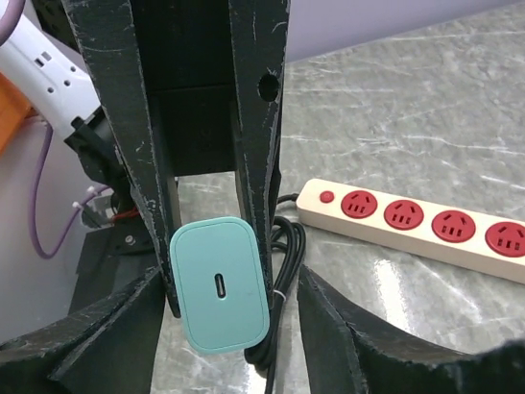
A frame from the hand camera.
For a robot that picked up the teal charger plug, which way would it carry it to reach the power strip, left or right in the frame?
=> right
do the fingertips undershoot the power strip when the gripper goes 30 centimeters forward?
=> nope
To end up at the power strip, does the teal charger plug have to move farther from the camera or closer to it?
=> farther
